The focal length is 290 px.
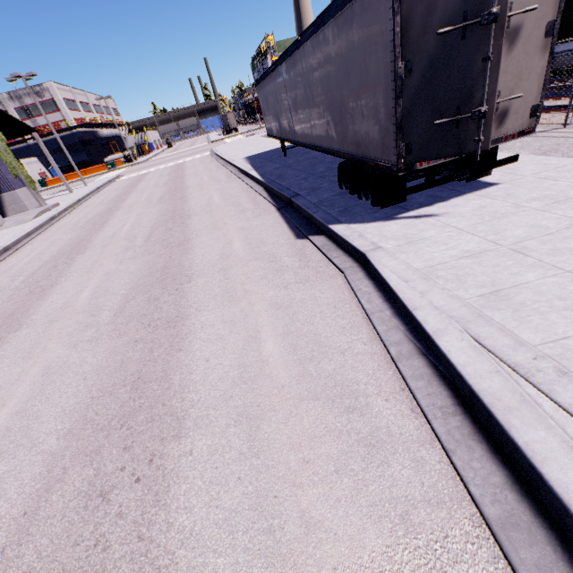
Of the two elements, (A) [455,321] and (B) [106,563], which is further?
(A) [455,321]

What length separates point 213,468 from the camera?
2633 millimetres

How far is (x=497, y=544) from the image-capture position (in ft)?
5.93

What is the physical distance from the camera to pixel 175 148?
68.6 meters

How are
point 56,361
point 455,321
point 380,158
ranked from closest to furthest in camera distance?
point 455,321
point 56,361
point 380,158

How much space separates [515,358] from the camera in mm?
2523

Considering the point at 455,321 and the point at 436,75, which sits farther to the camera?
the point at 436,75

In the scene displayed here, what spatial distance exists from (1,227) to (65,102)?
2057 inches

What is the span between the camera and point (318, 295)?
4523 millimetres

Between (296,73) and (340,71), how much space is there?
139 inches

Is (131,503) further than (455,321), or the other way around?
(455,321)

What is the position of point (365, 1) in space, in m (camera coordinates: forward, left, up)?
(4.45, -1.23, 4.43)

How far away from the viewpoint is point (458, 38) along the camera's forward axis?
393cm

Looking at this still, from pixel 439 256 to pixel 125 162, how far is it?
65.2 meters

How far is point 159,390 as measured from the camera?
361 cm

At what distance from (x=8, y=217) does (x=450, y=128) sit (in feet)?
91.8

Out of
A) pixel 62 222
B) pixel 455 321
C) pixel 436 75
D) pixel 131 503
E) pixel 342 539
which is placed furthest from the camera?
pixel 62 222

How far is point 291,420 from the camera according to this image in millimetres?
2852

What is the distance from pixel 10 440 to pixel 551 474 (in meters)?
5.37

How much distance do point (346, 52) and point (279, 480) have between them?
6936 millimetres

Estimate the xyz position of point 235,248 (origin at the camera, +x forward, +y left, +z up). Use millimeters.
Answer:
(6969, 1230, 926)

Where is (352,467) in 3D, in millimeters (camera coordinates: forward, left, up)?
(2369, -544, -1499)

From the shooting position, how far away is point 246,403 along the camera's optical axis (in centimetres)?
315
